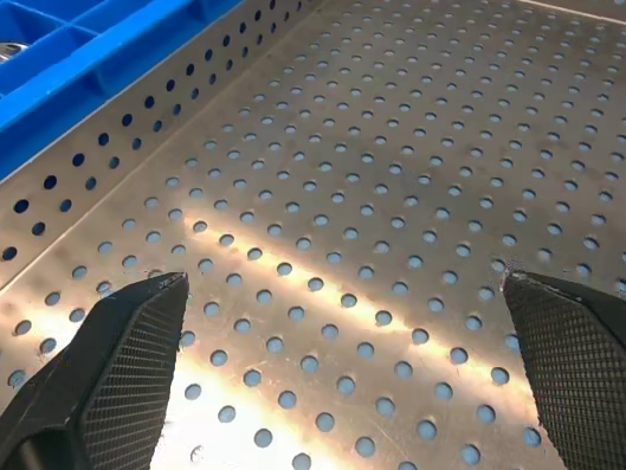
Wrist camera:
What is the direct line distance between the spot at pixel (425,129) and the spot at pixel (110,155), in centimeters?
17.5 centimeters
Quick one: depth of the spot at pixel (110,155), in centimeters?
23.1 centimeters
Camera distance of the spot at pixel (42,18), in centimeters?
25.7 centimeters
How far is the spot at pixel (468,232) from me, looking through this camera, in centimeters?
23.3 centimeters
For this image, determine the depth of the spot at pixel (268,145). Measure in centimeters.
26.8 centimeters
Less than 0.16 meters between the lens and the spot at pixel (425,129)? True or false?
False
